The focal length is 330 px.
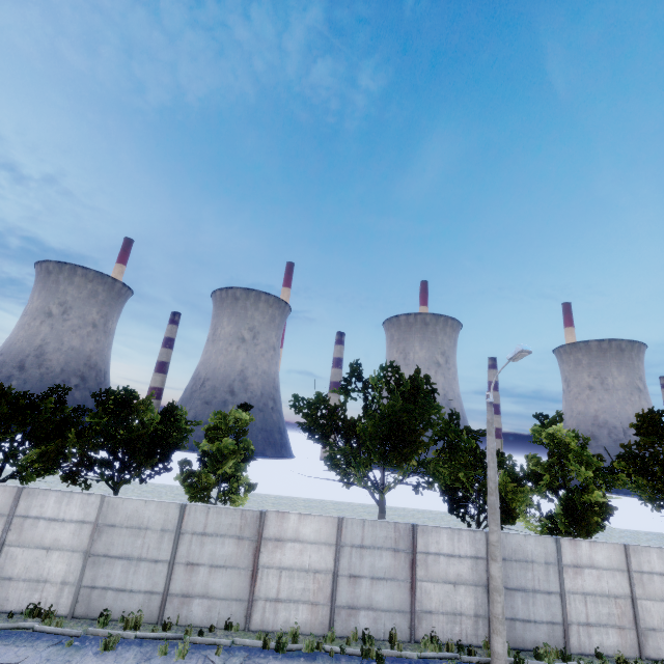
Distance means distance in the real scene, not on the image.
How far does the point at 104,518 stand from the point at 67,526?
126 cm

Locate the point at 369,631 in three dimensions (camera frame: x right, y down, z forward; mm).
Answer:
(1320, 10431, 11570)

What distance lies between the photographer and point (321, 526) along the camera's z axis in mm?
12484

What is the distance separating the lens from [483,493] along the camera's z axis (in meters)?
17.8

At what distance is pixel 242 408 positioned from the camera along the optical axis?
1870cm

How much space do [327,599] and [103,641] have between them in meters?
6.88

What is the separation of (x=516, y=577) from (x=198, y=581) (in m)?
11.7

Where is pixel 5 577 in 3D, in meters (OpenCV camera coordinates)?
(-10.96, 8.24, 11.15)

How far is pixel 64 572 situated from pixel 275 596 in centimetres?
723

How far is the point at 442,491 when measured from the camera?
1966cm

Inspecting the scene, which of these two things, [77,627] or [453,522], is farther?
[453,522]

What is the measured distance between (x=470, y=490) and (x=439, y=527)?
5856 mm

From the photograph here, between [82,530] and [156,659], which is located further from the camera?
[82,530]

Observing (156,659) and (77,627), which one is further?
(77,627)

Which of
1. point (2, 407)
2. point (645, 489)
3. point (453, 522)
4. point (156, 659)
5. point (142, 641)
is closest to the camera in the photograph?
point (156, 659)

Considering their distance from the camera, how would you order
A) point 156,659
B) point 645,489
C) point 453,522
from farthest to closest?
point 453,522 > point 645,489 > point 156,659

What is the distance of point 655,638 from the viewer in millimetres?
12477

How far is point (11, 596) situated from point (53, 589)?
49.8 inches

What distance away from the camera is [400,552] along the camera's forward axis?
41.0ft

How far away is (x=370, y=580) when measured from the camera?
12.1 metres

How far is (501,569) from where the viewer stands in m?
11.3

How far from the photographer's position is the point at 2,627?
1009 centimetres

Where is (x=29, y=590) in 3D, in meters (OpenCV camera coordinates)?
(-10.12, 8.66, 11.11)
